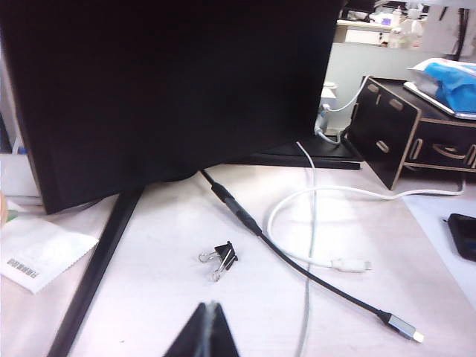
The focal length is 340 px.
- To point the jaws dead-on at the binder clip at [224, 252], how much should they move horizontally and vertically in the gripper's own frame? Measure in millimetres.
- Left 11 mm, then down 133 mm
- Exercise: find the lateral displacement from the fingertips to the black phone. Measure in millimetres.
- Right 269 mm
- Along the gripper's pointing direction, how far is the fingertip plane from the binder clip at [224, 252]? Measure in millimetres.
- Approximately 178 mm
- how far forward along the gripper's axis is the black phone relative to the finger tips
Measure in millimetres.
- Approximately 268 mm
